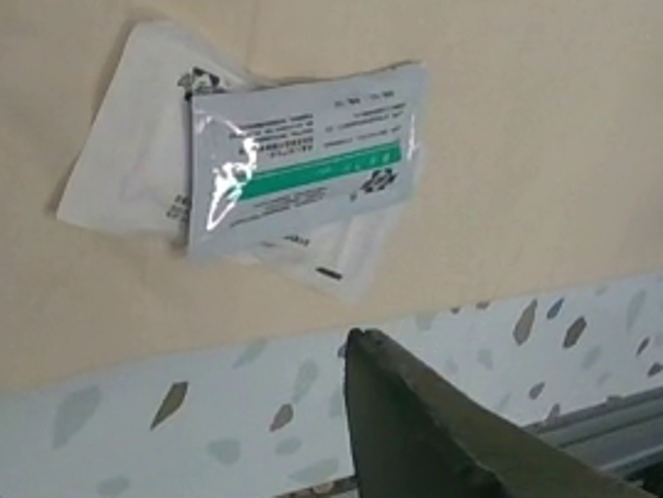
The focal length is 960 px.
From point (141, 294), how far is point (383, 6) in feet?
0.374

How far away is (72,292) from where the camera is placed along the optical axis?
25.7 cm

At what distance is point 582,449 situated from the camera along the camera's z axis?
0.502 m

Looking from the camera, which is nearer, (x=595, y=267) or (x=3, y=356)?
(x=3, y=356)

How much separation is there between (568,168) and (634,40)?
0.056 meters

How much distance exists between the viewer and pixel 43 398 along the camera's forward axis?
27.3 cm

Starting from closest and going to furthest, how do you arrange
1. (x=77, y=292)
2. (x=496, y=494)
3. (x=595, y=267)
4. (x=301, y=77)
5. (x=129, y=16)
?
(x=496, y=494)
(x=129, y=16)
(x=77, y=292)
(x=301, y=77)
(x=595, y=267)

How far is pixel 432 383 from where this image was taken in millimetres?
121

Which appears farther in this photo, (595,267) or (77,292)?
(595,267)

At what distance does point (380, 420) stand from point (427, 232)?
228 millimetres

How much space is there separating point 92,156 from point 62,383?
7.3 centimetres

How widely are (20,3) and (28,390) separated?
11.3 cm

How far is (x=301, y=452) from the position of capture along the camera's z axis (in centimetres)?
35.9

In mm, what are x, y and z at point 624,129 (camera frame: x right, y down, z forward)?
(118, -49, 406)

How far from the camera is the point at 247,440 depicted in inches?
13.28

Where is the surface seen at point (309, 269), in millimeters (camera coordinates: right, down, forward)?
(-8, 6, 313)

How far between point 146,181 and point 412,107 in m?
0.098

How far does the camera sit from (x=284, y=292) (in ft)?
1.025

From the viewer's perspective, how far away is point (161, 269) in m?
0.275

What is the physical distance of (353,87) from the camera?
0.958ft

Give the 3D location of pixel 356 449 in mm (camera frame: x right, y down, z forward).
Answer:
(3, 29, 142)

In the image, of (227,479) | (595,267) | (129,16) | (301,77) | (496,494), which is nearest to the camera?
(496,494)

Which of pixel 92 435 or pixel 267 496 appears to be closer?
pixel 92 435
